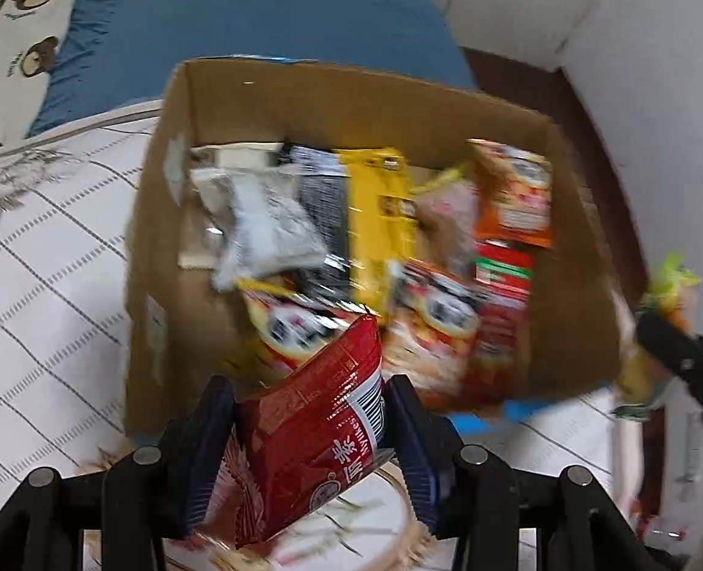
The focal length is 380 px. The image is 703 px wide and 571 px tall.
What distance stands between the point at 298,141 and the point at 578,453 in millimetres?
442

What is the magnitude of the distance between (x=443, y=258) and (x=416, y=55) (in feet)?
2.846

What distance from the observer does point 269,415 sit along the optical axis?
9.3cm

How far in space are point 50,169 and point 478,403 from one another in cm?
45.7

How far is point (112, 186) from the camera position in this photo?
265 mm

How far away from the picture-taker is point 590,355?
27.7cm

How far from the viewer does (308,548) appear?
10.23 inches

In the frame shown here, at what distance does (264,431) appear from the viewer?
9.0cm

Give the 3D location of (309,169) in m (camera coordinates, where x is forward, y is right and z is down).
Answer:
(0.290, -0.032, -0.094)

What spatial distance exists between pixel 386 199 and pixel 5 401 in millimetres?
374

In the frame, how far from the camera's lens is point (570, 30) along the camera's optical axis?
1504 mm

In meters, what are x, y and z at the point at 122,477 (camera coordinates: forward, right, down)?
(0.058, -0.045, 0.040)

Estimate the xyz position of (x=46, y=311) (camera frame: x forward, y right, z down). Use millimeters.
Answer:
(223, -241, 21)

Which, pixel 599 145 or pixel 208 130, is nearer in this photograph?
pixel 208 130

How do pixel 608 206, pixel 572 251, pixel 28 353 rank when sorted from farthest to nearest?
1. pixel 608 206
2. pixel 572 251
3. pixel 28 353

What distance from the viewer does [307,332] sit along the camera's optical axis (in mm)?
225

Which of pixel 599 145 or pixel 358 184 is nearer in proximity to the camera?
pixel 358 184

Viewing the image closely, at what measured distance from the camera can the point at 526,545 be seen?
0.968 ft

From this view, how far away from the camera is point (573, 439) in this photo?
338 millimetres

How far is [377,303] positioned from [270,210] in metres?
0.106

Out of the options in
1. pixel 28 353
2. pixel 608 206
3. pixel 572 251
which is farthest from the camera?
pixel 608 206

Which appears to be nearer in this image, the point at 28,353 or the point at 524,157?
the point at 28,353

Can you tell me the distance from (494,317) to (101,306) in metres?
0.321
